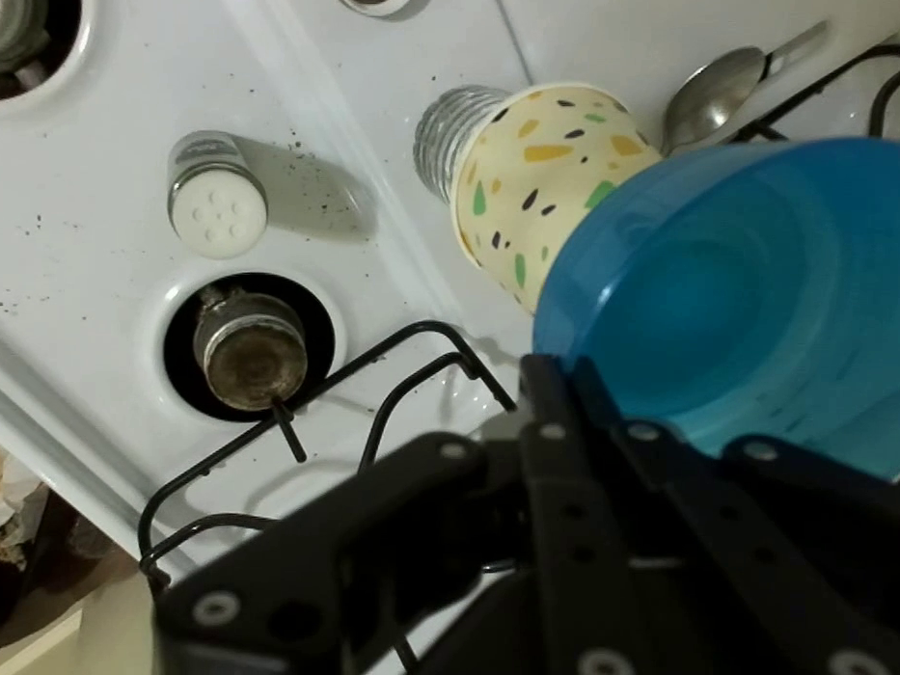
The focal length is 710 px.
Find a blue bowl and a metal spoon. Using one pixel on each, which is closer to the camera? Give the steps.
Blue bowl: at (773, 281), depth ≈ 20.0 cm
Metal spoon: at (713, 93), depth ≈ 39.1 cm
Comparison: 20.0 < 39.1
Closer: blue bowl
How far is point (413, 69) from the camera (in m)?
0.363
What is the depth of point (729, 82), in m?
0.389
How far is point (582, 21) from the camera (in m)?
0.374
